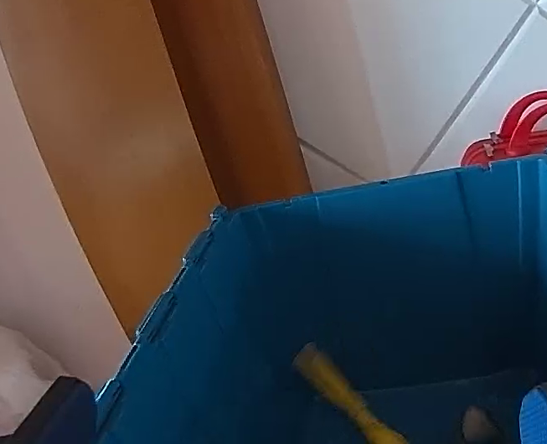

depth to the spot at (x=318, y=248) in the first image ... 622 millimeters
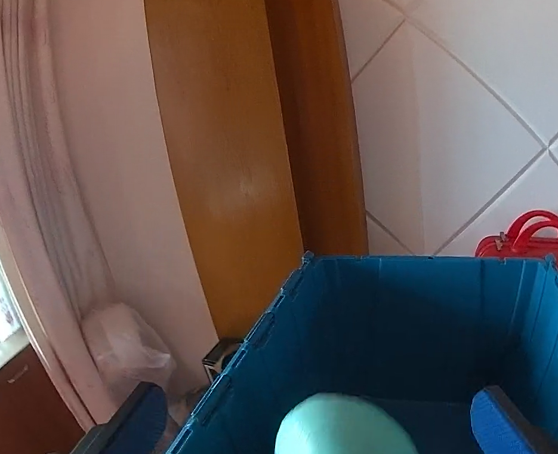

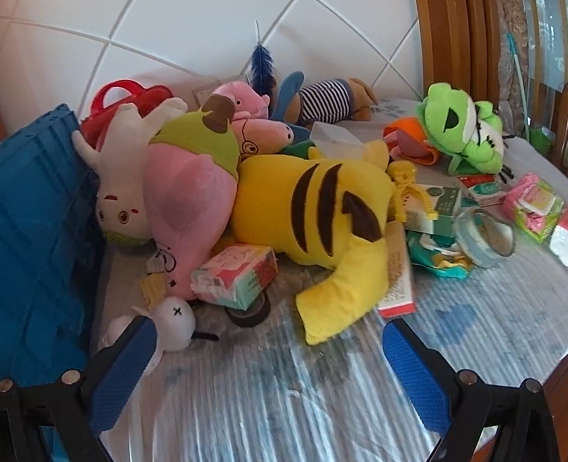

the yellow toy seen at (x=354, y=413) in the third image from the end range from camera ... 635 millimeters
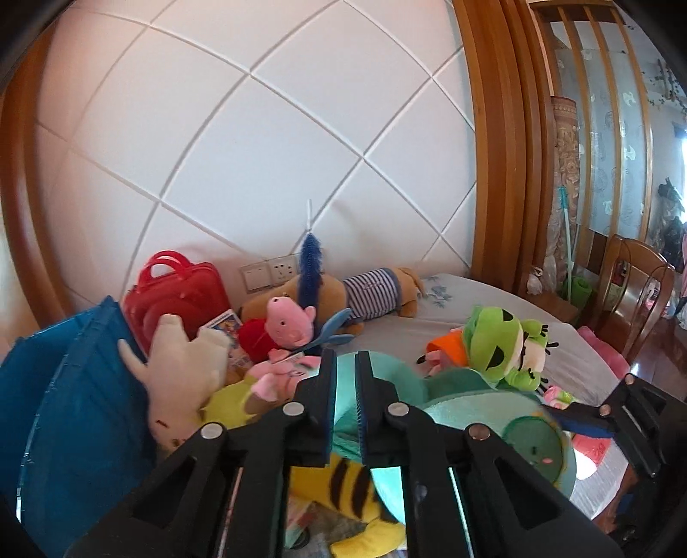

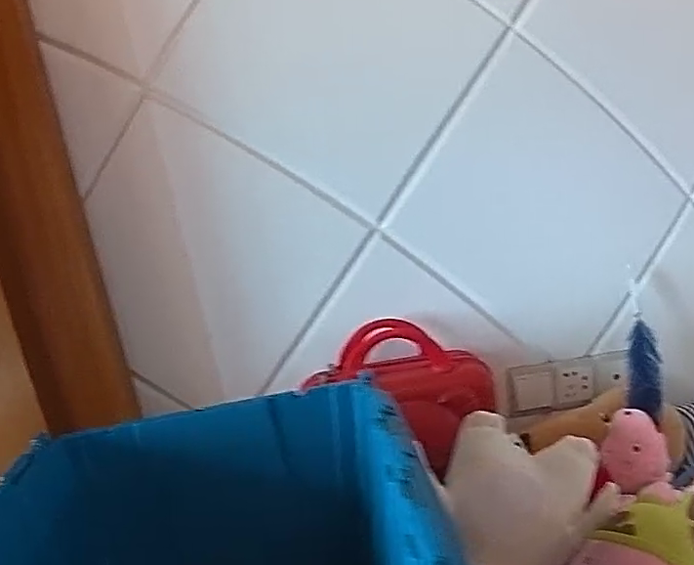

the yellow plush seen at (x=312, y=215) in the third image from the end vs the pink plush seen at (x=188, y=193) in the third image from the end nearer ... The pink plush
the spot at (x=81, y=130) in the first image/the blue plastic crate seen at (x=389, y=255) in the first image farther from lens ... The spot at (x=81, y=130) in the first image
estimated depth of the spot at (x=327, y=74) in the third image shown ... 815 millimeters
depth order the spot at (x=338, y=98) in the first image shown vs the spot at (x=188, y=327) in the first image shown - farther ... The spot at (x=338, y=98) in the first image shown
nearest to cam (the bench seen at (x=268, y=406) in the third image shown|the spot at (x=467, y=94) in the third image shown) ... The bench seen at (x=268, y=406) in the third image shown
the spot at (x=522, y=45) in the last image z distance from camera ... 928 millimeters
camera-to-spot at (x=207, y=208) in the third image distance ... 278 millimeters
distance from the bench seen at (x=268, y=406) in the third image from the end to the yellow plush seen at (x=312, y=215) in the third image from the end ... 208 millimeters
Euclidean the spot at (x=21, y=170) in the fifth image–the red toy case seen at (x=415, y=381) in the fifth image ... 648 millimeters
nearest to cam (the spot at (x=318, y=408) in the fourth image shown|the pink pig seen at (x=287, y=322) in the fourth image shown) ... The spot at (x=318, y=408) in the fourth image shown
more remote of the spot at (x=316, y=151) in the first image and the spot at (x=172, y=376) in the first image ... The spot at (x=316, y=151) in the first image
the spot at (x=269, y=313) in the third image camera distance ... 325 millimeters
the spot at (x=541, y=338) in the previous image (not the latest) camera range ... 432 millimeters
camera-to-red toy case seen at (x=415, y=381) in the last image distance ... 853 millimeters
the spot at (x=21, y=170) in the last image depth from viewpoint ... 785 millimeters
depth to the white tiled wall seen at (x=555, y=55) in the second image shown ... 560 millimeters
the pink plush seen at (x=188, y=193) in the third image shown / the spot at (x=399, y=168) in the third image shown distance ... 344 millimeters
